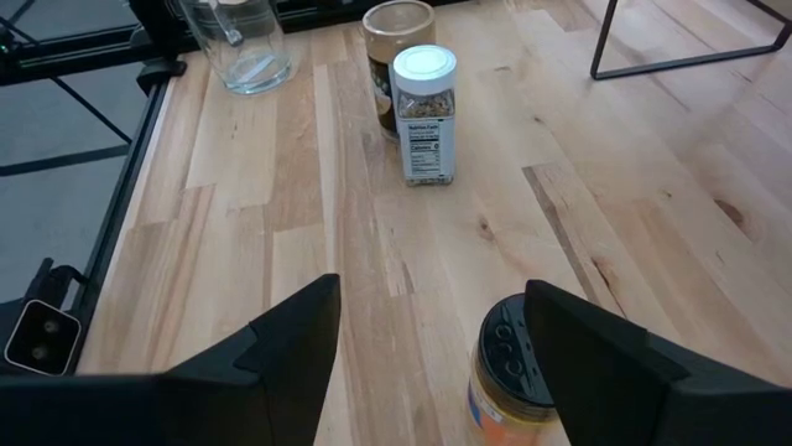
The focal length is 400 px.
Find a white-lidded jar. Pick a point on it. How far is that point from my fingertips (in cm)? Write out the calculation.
Where the fingertips would meet: at (437, 294), depth ≈ 10.9 cm
White-lidded jar: at (425, 63), depth ≈ 27.9 cm
Ahead = object depth − fingertip depth = 27.9 − 10.9 = 17.0 cm
Right of the fingertips ≈ 0.8 cm
Down from the fingertips ≈ -13.2 cm
Straight-line distance = √(ahead² + right² + down²) = √(17.0² + 0.8² + (-13.2)²) = 21.5 cm
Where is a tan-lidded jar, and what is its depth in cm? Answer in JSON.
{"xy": [400, 20], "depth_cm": 32.5}
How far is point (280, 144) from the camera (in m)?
0.410
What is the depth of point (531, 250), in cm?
30.4
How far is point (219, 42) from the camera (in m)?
0.424
